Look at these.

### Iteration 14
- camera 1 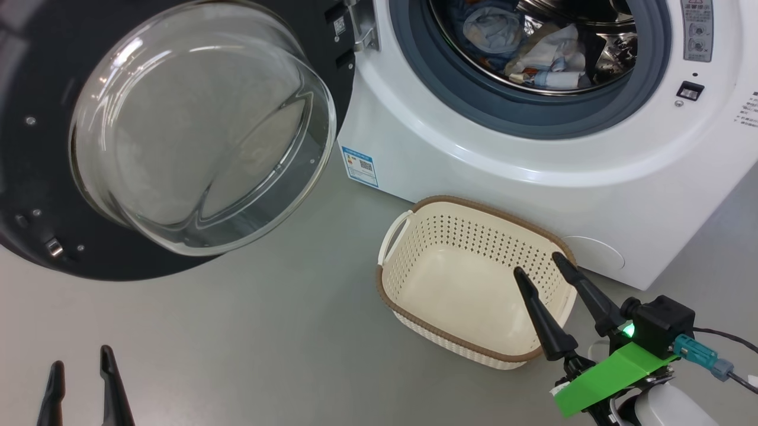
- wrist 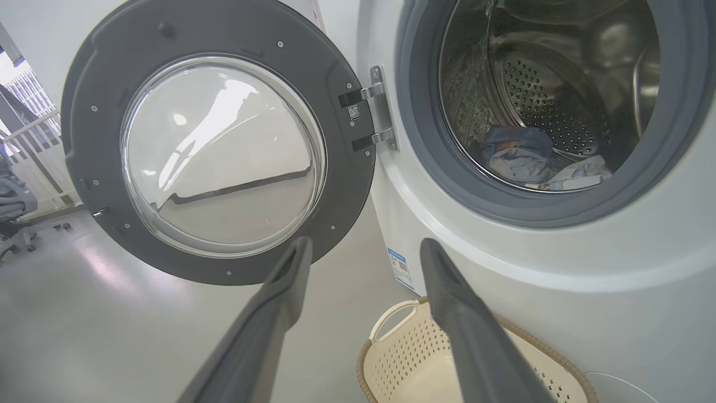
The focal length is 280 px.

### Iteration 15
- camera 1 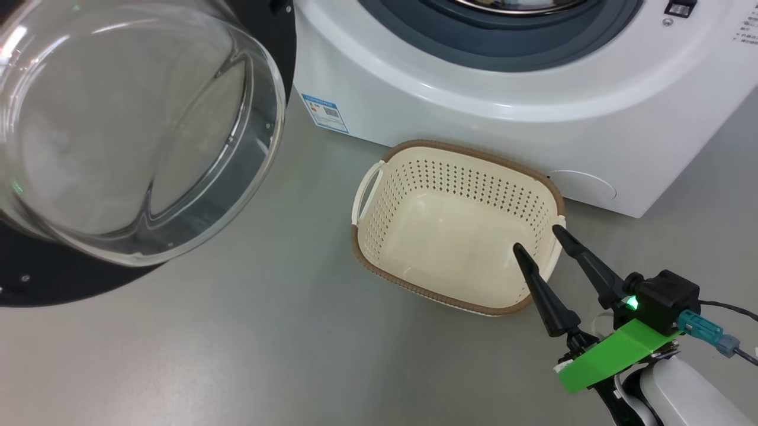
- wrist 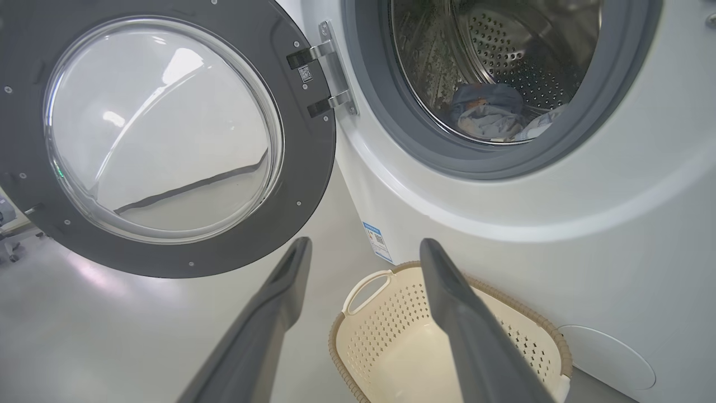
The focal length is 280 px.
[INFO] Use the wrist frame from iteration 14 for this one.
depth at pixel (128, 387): 27 in
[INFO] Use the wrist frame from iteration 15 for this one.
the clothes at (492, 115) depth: 21 in
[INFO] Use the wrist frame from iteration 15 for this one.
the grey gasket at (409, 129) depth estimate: 17 in
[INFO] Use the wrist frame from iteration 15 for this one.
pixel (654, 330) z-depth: 10 in
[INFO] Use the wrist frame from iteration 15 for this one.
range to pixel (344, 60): 16 in
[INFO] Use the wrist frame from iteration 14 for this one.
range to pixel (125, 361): 30 in
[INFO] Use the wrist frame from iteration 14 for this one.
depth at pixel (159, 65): 14 in
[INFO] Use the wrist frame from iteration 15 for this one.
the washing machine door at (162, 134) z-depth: 15 in
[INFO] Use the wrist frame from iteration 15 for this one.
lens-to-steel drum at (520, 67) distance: 22 in
